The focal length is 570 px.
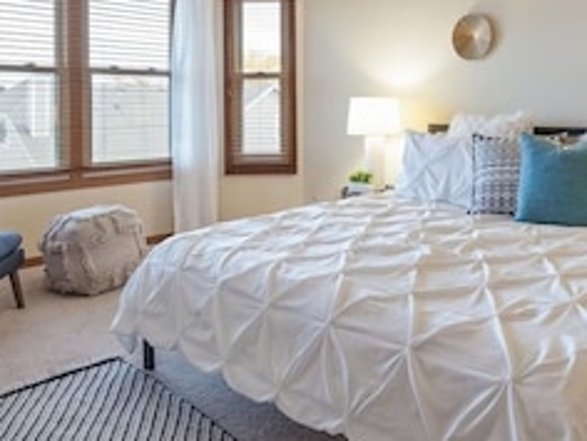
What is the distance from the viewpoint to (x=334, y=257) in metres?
2.09

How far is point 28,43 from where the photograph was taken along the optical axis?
174 inches

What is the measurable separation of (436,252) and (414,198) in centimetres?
118

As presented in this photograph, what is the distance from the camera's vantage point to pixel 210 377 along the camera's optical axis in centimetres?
276

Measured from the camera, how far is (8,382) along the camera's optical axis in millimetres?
2853

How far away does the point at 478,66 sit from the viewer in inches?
142

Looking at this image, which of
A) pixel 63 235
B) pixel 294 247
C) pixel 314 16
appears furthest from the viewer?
pixel 314 16

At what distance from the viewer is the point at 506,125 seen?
3159 mm

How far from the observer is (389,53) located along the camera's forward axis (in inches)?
166

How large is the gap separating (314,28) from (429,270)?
345 centimetres

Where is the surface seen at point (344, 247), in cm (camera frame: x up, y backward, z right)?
(-8, -221, 22)

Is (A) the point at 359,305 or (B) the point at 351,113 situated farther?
(B) the point at 351,113

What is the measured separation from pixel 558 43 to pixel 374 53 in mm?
1574

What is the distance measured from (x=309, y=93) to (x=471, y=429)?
3.92 meters

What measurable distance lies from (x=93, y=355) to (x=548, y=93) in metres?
2.86

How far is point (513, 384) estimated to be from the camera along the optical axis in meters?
1.32

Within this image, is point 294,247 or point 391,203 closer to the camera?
point 294,247

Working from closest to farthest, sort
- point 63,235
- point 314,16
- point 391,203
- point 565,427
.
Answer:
1. point 565,427
2. point 391,203
3. point 63,235
4. point 314,16

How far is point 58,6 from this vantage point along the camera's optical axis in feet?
14.6

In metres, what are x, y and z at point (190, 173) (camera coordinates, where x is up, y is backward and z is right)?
(0.46, -4.96, -0.79)

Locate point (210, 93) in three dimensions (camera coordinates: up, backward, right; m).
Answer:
(1.12, -4.88, -0.65)

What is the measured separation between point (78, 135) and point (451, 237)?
133 inches
